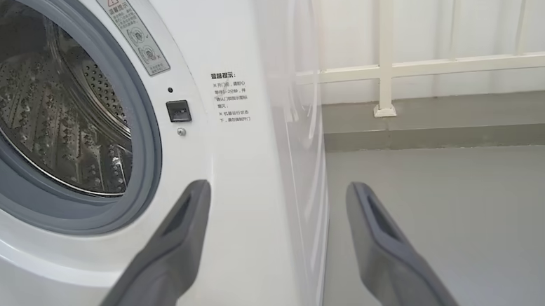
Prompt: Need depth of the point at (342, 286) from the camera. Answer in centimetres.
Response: 66.0 centimetres

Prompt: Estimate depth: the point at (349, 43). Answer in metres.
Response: 1.019 metres

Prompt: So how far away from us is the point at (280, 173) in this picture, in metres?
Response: 0.322 metres

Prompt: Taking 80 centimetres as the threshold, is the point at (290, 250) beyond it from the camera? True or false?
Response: false

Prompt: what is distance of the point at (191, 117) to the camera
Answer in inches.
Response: 12.8 inches

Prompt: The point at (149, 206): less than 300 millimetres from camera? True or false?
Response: false

